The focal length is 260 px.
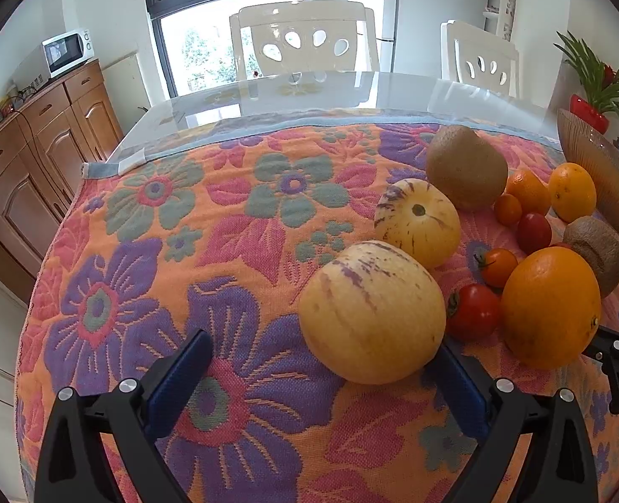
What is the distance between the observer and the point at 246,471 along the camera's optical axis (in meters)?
0.074

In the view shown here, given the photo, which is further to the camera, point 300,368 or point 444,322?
point 300,368

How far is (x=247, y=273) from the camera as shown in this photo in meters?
0.131

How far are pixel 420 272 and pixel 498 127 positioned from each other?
0.363 metres

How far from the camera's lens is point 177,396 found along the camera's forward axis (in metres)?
0.074

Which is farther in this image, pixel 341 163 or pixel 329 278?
pixel 341 163

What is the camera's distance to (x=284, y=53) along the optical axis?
501 millimetres

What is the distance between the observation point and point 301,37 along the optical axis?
0.481 m

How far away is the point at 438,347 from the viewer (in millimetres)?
82

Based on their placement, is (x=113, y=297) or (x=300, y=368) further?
(x=113, y=297)

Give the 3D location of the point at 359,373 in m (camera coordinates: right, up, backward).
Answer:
(0.016, -0.039, -0.077)

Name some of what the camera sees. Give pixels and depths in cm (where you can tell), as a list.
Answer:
- cherry tomato (475,311): 9.3 cm
- large orange (551,305)

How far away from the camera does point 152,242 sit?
0.486 ft

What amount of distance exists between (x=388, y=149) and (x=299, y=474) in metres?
0.225

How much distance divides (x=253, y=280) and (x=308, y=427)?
7.5cm

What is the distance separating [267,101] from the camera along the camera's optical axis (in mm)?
314

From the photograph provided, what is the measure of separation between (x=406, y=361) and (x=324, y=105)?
0.307 meters

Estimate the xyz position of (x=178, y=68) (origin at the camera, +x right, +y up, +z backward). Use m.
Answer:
(-0.879, 1.225, -1.259)
